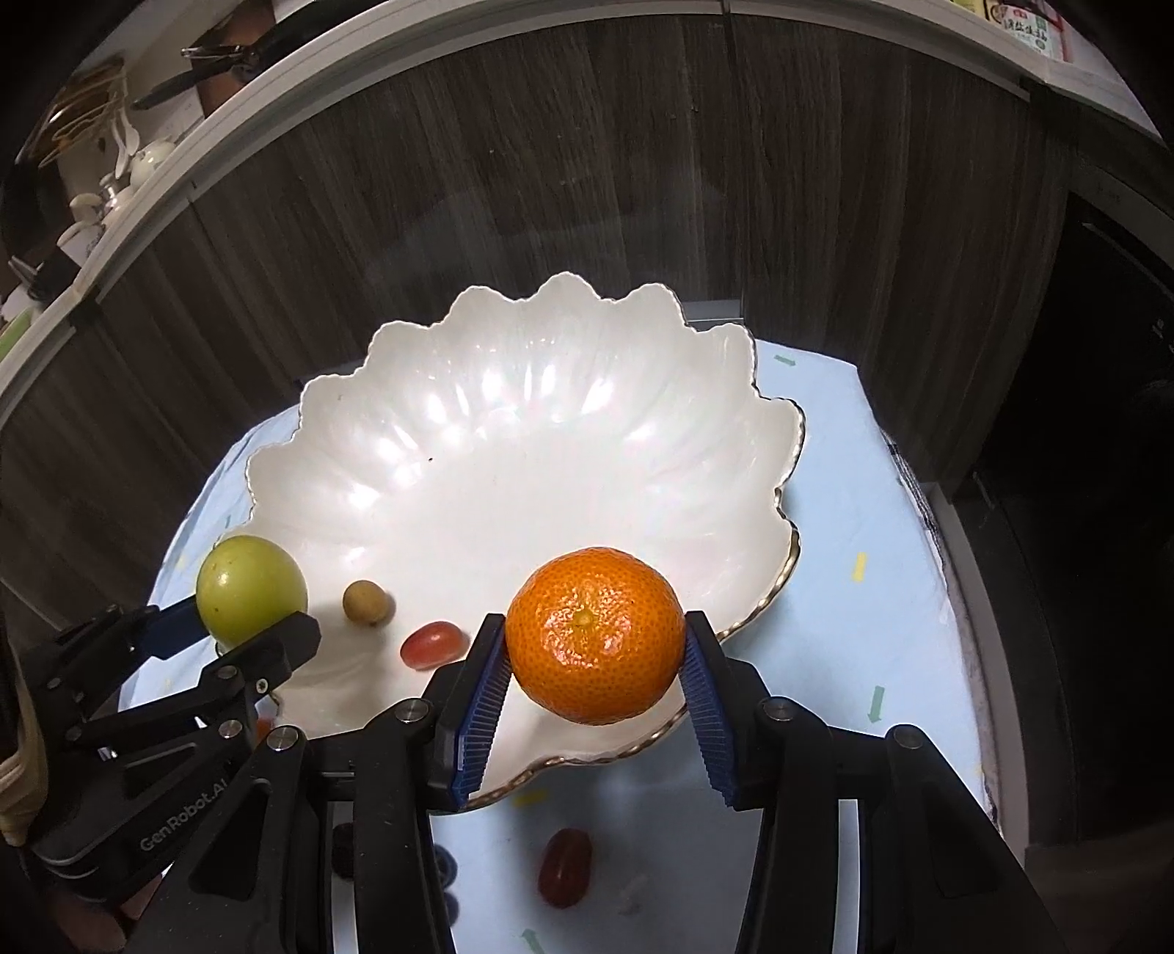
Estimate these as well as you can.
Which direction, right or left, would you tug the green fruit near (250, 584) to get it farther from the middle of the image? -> Left
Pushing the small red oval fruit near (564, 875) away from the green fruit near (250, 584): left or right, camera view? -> Right
